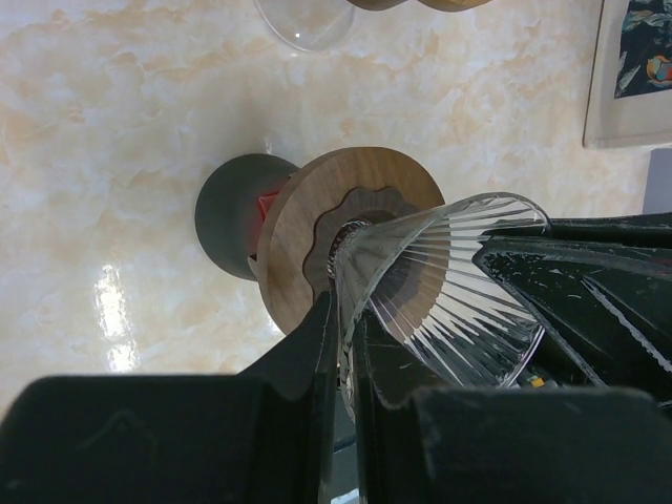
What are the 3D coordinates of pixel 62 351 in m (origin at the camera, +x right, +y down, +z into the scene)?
(-0.176, 0.062, 0.256)

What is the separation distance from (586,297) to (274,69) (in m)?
0.245

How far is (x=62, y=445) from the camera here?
0.101 feet

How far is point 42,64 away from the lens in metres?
0.223

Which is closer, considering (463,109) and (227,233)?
(227,233)

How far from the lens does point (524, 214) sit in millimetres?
156

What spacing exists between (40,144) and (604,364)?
0.975 feet

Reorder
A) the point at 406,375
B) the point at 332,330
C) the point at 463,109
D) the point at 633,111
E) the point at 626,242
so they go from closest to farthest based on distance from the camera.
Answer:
the point at 406,375 < the point at 332,330 < the point at 626,242 < the point at 463,109 < the point at 633,111

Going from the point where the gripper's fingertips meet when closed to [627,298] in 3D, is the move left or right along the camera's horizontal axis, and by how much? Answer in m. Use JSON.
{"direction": "right", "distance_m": 0.096}

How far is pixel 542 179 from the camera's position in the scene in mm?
472

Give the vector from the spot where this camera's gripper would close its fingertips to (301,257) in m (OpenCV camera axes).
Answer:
(-0.017, -0.017, 0.015)

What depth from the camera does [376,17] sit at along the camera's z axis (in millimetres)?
321

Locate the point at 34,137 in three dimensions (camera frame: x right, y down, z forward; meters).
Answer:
(-0.172, -0.065, 0.227)

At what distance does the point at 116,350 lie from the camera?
0.272 m

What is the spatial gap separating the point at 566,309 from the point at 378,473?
0.123 m

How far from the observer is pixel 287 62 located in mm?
292

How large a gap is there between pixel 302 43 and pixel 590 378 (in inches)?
10.74

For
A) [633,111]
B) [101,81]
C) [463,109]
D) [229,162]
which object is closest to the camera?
[101,81]

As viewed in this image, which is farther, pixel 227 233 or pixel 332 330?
pixel 227 233

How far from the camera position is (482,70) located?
390mm

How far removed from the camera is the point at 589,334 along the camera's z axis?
151 mm

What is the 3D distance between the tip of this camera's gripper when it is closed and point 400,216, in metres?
0.052

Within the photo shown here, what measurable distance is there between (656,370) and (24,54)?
1.070ft

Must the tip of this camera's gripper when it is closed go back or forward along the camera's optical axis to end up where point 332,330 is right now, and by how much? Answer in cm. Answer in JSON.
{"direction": "back", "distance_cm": 4.3}

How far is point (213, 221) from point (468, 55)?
11.03 inches

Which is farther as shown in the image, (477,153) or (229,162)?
(477,153)

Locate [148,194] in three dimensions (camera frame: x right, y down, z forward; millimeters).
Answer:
(-124, -37, 263)
